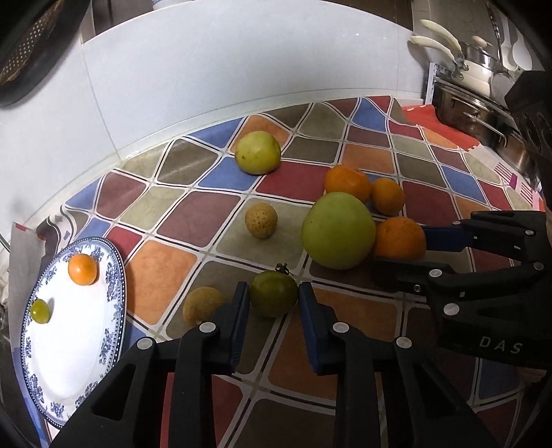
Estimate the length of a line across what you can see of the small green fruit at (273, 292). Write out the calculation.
Real size: about 2.8 cm
Endpoints: (262, 271), (285, 313)
Size in pixels = sqrt((285 - 262)^2 + (313 - 271)^2) = 48 px
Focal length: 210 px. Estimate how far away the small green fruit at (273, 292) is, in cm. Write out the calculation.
Depth = focal length * real size / size in pixels = 210 * 2.8 / 48 = 12.2 cm
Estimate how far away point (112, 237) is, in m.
0.189
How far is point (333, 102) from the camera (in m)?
0.291
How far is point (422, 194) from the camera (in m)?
0.187
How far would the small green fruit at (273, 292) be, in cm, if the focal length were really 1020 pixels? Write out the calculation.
Depth = focal length * real size / size in pixels = 1020 * 2.8 / 48 = 59.5 cm
